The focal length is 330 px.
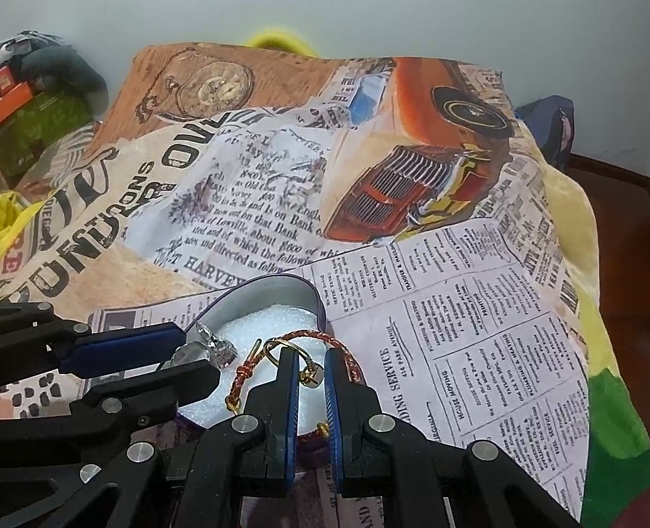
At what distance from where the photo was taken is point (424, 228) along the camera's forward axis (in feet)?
0.780

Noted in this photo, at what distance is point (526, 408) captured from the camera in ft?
0.460

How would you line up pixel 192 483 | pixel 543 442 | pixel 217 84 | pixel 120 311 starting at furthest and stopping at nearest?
pixel 217 84
pixel 120 311
pixel 543 442
pixel 192 483

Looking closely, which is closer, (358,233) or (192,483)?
(192,483)

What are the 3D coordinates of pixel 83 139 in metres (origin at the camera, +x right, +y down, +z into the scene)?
(-0.740, -0.400, 0.784)

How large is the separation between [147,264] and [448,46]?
131.1 cm

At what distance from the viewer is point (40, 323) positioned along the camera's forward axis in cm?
10.7

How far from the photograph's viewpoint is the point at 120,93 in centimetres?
51.1

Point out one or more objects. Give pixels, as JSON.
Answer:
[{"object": "small gold ring", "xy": [311, 374]}]

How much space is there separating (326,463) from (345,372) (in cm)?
6.5

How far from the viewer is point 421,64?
54.8cm

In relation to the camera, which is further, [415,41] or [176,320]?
[415,41]

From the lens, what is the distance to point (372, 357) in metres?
0.175

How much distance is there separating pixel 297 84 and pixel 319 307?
531mm

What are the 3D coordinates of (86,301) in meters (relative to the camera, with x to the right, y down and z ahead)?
(-0.173, 0.026, 0.197)

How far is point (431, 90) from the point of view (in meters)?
0.497

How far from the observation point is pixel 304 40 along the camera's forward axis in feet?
3.561

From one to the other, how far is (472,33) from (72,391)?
1.450 metres
